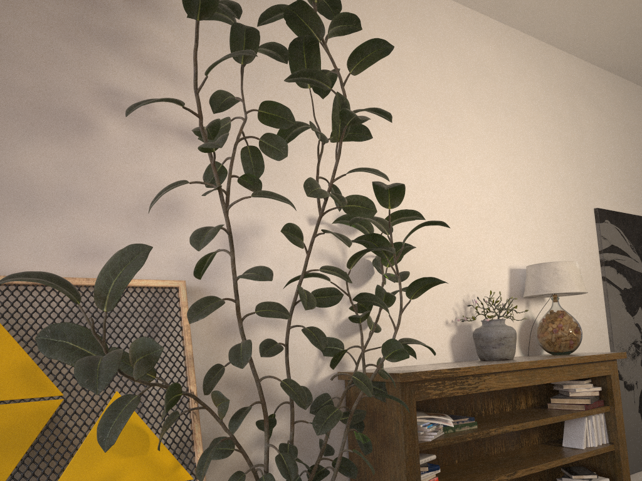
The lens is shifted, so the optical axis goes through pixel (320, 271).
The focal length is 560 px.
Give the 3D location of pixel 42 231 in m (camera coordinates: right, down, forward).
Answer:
(-1.05, -0.15, 2.09)

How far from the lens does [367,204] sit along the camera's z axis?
220 centimetres

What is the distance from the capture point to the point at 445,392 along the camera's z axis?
259 cm

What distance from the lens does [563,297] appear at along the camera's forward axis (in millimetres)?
3986

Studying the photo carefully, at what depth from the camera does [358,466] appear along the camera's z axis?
8.72ft

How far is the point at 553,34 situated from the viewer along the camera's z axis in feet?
13.8

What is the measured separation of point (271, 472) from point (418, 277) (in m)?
1.35

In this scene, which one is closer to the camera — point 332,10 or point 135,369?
point 135,369

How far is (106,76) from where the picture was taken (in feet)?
7.56

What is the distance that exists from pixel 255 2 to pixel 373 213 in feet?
4.51

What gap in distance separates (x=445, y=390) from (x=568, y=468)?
142cm

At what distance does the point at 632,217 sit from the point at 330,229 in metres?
3.15

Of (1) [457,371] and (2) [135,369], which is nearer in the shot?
(2) [135,369]

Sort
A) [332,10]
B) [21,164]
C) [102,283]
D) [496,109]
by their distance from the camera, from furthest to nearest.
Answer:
[496,109] > [332,10] > [21,164] > [102,283]

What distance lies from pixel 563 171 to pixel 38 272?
3.82m

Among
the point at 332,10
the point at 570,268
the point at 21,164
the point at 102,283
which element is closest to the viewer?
the point at 102,283

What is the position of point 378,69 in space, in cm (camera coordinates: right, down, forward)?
(34, -117, 323)

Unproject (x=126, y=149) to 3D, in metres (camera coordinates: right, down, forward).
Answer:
(-0.81, -0.51, 2.31)

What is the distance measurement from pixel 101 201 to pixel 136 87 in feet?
1.76

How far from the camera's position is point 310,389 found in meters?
2.67

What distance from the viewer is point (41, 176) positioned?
211 centimetres

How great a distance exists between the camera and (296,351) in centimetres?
265

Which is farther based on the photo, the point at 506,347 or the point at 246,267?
the point at 506,347
